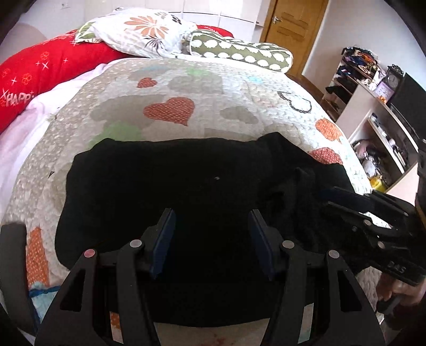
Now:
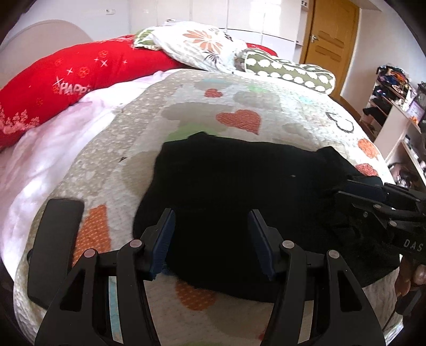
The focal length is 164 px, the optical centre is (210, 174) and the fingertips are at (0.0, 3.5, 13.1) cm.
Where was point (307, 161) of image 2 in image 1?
[239, 156]
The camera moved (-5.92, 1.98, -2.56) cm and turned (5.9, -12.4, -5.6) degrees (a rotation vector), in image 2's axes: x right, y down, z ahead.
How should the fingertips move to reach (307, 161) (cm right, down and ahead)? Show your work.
Match in image 1: (239, 156)
Lens distortion: too large to triangulate
Depth ≈ 19.4 cm
Right of the camera ≈ 13.1 cm
Down from the camera ≈ -1.7 cm
Offset = (right, down, depth) - fingertips = (13.1, -1.7, 19.4) - (0.0, 3.5, 13.1) = (13.1, -5.2, 6.3) cm
Between the fingers? no
